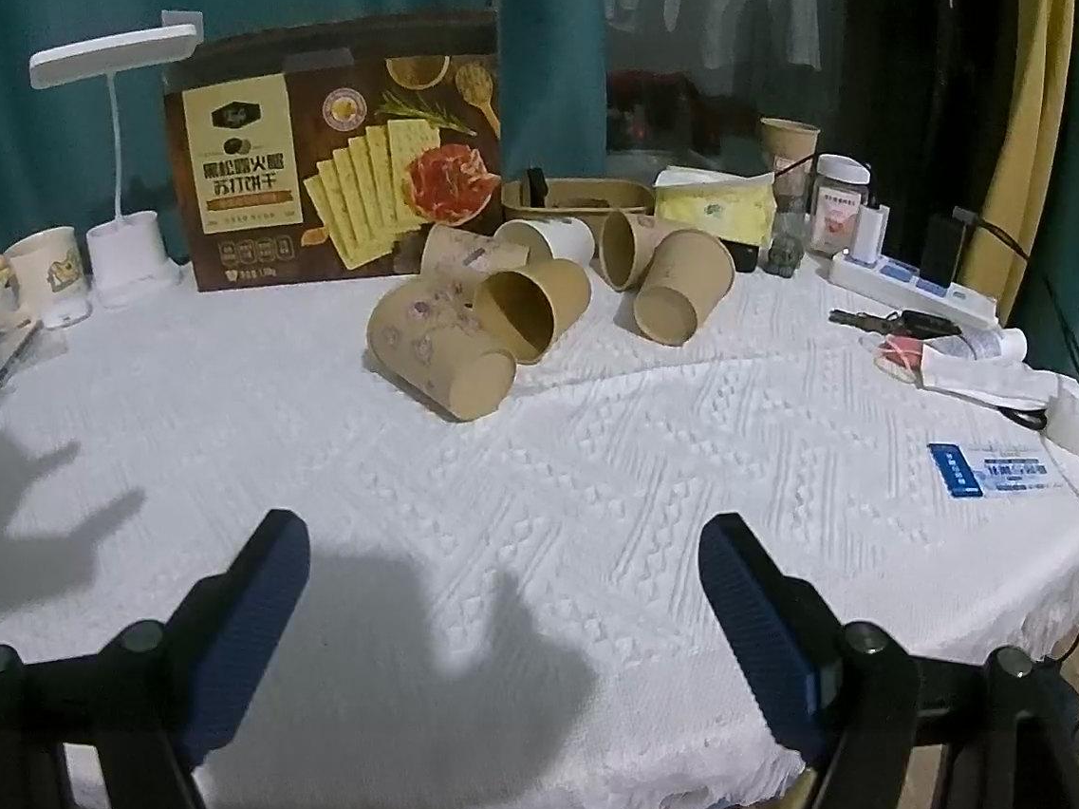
<question>How broad is the brown paper cup at <420, 331> (centimeters)? Return JSON.</question>
<answer>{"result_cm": 5.9}</answer>
<question>How long is the brown paper cup at <420, 331>, as best you can tell (centimeters)? Return JSON.</question>
<answer>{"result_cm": 10.2}</answer>
<question>Which object lies further away from the lens, the brown paper cup at <420, 331> or the white desk lamp at <130, 263>? Return JSON.</question>
<answer>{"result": "white desk lamp"}</answer>
